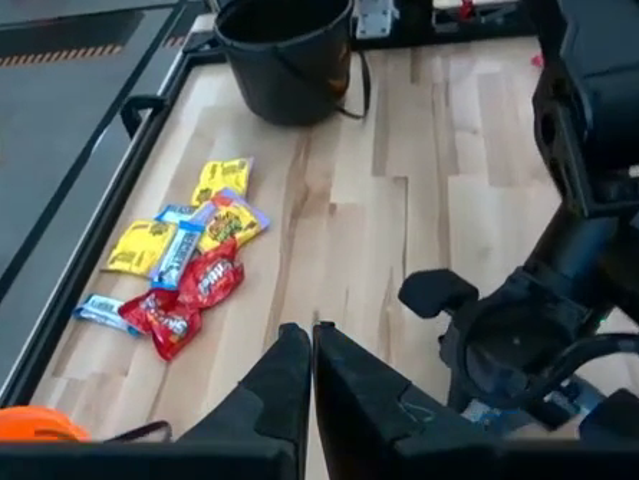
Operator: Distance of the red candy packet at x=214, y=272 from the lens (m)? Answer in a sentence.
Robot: Measured from the camera, the red candy packet at x=214, y=272 is 0.497 m away.
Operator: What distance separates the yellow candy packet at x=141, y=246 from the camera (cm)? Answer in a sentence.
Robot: The distance from the camera to the yellow candy packet at x=141, y=246 is 55.1 cm.
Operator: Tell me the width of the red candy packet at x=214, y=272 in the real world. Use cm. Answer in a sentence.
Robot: A gripper closing on the red candy packet at x=214, y=272 needs an opening of about 7.4 cm.
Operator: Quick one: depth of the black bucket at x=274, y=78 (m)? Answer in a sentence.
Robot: The camera sees the black bucket at x=274, y=78 at a depth of 0.562 m.
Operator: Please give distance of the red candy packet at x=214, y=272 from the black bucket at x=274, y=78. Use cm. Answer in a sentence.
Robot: Taking depth into account, the red candy packet at x=214, y=272 and the black bucket at x=274, y=78 are 25.1 cm apart.
